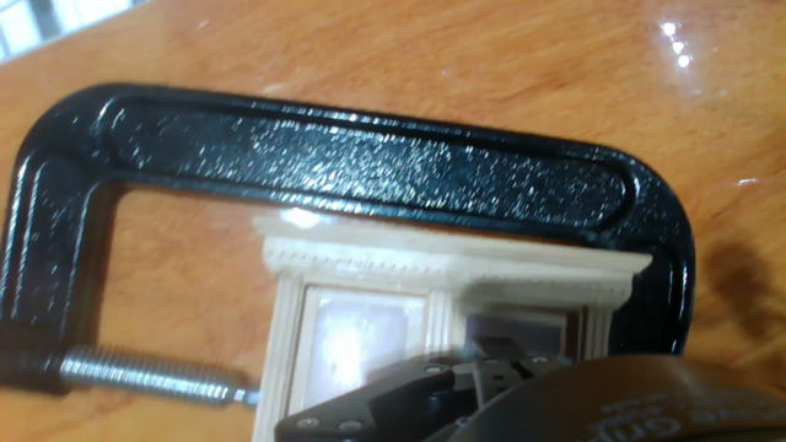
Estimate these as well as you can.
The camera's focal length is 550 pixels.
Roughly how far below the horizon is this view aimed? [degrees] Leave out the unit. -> 87
